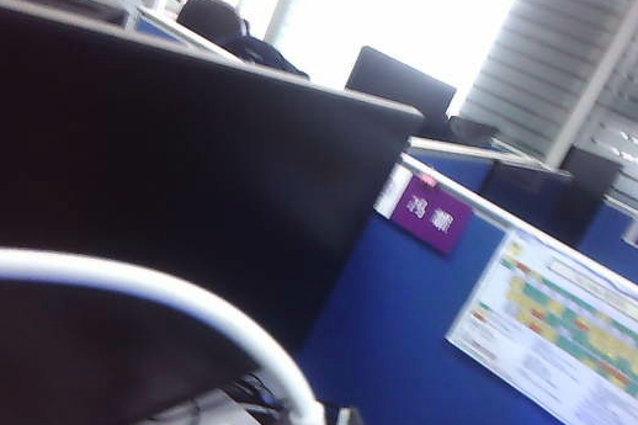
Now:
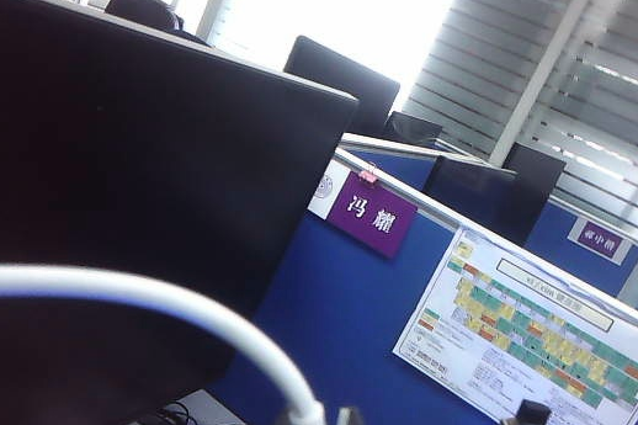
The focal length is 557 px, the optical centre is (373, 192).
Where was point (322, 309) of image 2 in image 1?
[383, 299]
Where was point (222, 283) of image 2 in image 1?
[304, 272]
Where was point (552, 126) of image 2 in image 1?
[611, 128]
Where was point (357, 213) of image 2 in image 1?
[418, 214]
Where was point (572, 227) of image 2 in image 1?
[628, 229]
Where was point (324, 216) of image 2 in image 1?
[388, 215]
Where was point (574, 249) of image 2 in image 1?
[629, 251]
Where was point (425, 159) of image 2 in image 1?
[482, 162]
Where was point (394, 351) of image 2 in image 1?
[449, 339]
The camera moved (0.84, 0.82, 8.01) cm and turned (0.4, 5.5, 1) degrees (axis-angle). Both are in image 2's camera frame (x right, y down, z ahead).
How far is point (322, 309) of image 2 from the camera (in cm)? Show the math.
Same point in image 1: (383, 299)
Lens distortion: small
Without the rotation = (383, 299) rotated by (-0.4, -5.5, -1) degrees = (331, 304)
Disparity in x = 331 - 322 = 9 px, too small to triangulate
Depth ≈ 82.4 cm
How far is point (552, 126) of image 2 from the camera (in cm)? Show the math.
Same point in image 1: (611, 128)
Lens distortion: small
Without the rotation = (611, 128) rotated by (-0.4, -5.5, -1) degrees = (549, 131)
Disparity in y = 131 - 126 = 5 px, too small to triangulate
Depth ≈ 190.6 cm
